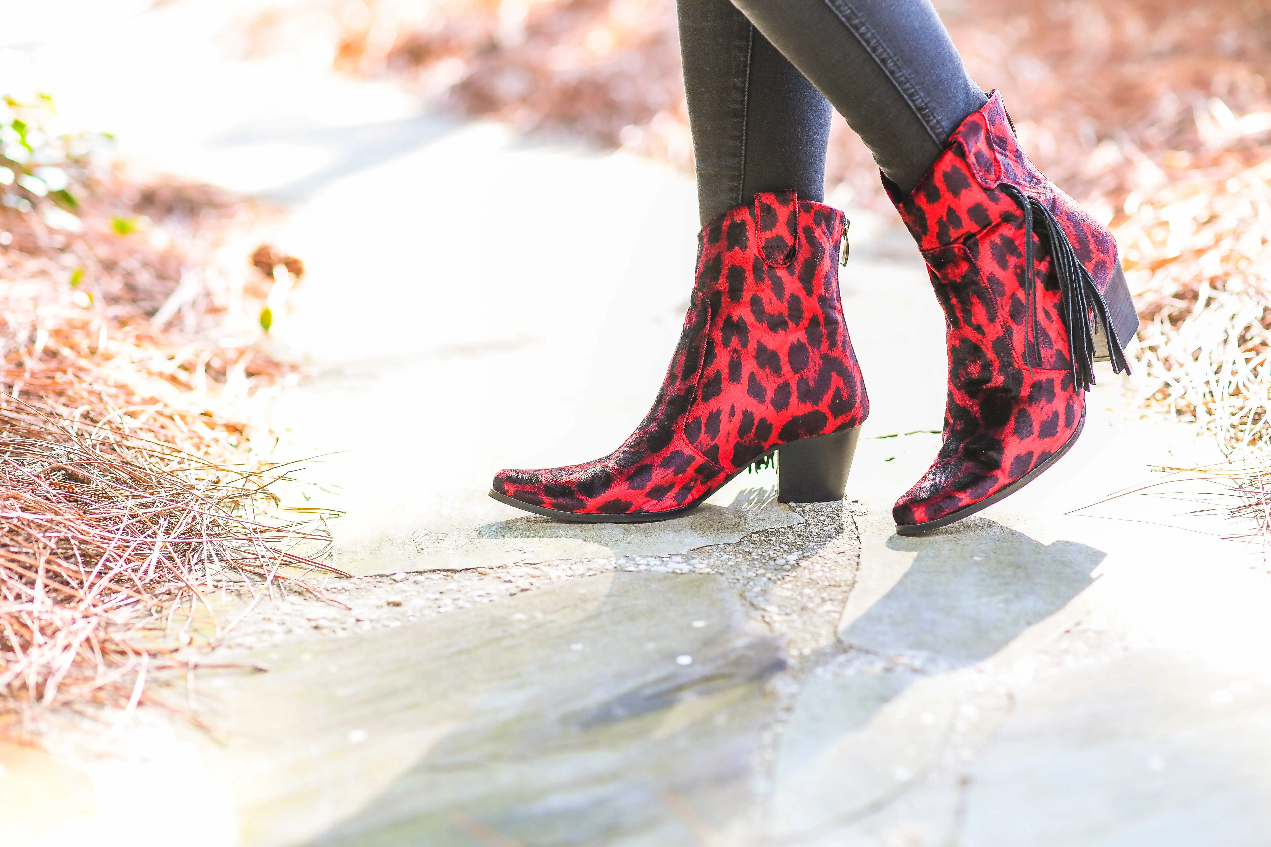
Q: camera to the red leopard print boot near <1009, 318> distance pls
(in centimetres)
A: 91.4
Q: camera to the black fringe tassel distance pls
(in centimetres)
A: 91.7
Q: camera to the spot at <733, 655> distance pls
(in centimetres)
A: 81.3
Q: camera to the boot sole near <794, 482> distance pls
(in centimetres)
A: 99.2
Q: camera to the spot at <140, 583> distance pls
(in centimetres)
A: 88.6
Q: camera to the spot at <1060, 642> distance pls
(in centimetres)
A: 81.0
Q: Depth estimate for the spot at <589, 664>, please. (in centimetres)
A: 81.2
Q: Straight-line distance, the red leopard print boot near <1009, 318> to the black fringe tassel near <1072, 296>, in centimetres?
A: 4.2
